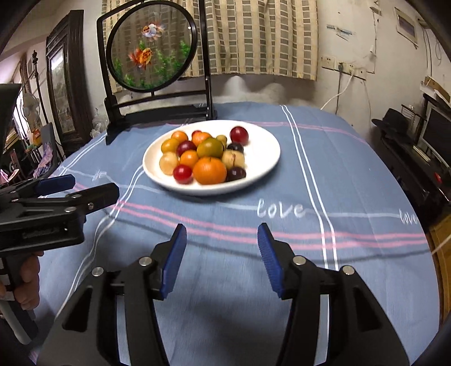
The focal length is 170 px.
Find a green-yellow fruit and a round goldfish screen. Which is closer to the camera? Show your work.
Green-yellow fruit: at (209, 147), depth ≈ 26.3 cm
Round goldfish screen: at (151, 48), depth ≈ 33.8 cm
Compare the depths: 26.3 < 33.8
Closer to the camera: green-yellow fruit
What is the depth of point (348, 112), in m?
0.85
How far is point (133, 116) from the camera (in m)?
0.49
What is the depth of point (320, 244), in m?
0.17
